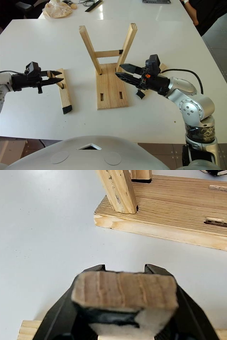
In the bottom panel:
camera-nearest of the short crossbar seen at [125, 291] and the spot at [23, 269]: The short crossbar seen at [125, 291].
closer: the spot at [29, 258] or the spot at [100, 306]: The spot at [100, 306].
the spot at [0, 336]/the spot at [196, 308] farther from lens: The spot at [0, 336].
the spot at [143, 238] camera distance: 197 millimetres.
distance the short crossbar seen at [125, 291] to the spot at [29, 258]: 186 millimetres.
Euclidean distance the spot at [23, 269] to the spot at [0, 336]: 77 millimetres.
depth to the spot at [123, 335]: 69 millimetres.
